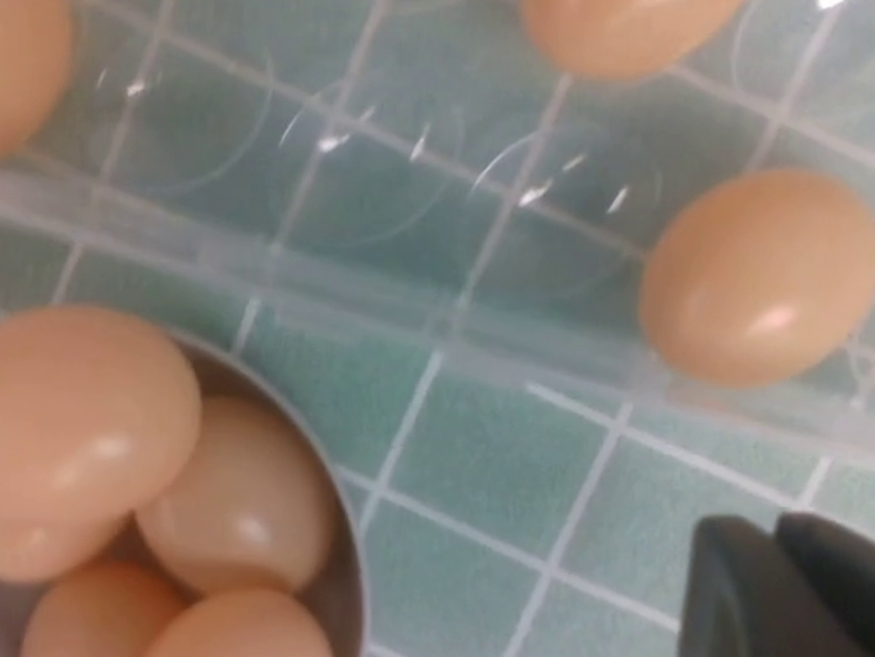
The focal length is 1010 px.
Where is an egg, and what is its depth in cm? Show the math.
Position in the image: (763, 277)
Opposite edges: (700, 197), (822, 359)
Span in the image = √((822 − 700)² + (359 − 197)²) = 203 px
Physical span ≈ 4.0 cm
Depth = focal length × physical span ÷ span in the image = 1010 × 4.0 ÷ 203 = 19.9 cm
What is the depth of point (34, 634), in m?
0.238
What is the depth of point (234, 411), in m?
0.227
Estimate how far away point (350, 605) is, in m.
0.228
